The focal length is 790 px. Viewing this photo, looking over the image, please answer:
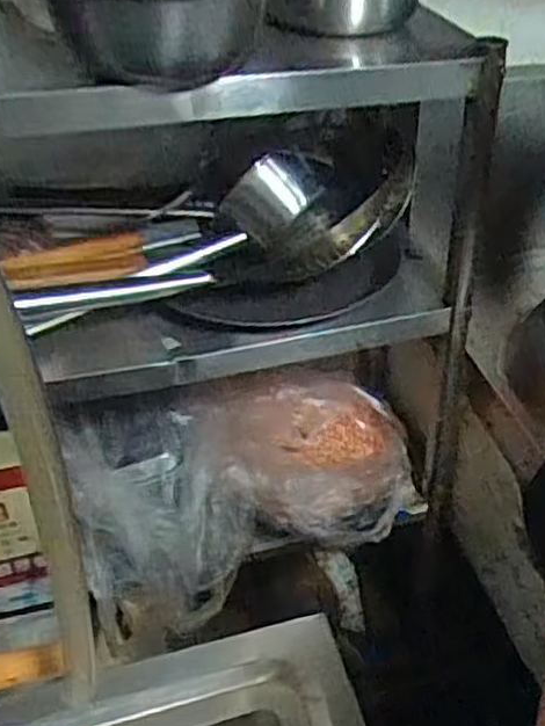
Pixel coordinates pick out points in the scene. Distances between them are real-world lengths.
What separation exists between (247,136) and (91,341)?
0.323 m

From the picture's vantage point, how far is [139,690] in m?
0.713

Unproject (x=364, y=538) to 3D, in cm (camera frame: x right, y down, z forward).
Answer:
(14.3, 27.1, 118.8)

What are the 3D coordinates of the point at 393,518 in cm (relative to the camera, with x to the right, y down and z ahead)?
(19.2, 24.6, 121.2)

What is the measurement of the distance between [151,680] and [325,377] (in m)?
0.701

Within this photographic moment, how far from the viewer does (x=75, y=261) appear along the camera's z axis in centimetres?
103.1

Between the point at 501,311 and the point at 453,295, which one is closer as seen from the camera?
the point at 453,295

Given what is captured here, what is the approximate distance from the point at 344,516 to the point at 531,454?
331mm

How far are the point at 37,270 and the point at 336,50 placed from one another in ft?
1.433

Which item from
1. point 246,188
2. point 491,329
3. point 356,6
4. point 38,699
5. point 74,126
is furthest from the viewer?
point 491,329

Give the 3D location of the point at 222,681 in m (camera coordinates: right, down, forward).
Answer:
(-0.046, 0.297, 0.722)

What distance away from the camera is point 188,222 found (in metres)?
1.101

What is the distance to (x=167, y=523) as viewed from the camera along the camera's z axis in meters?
1.071

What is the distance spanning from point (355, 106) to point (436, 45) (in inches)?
10.53

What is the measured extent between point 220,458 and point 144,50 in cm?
59.9

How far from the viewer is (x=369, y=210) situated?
92.2 centimetres

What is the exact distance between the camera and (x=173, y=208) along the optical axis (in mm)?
1127

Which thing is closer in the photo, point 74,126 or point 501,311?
point 74,126

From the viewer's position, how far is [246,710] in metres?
0.697

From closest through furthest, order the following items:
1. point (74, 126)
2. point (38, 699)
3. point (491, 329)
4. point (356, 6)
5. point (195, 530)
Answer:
1. point (38, 699)
2. point (74, 126)
3. point (356, 6)
4. point (195, 530)
5. point (491, 329)

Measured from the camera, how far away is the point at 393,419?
1.317 metres

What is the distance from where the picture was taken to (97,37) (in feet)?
2.460

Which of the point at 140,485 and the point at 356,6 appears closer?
the point at 356,6
